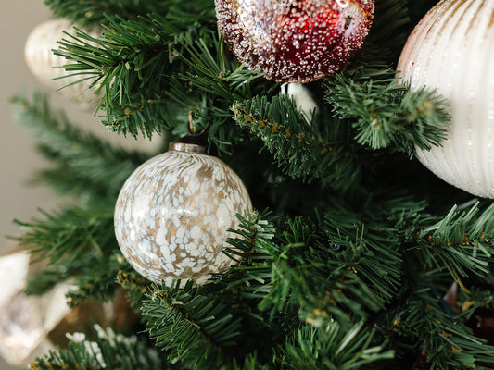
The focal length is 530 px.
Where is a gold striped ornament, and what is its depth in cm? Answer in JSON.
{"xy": [53, 62], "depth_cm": 38.0}
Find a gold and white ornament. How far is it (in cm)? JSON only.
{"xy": [180, 215], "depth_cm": 28.9}
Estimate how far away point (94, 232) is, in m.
0.409
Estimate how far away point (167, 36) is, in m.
0.320
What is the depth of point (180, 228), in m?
0.288
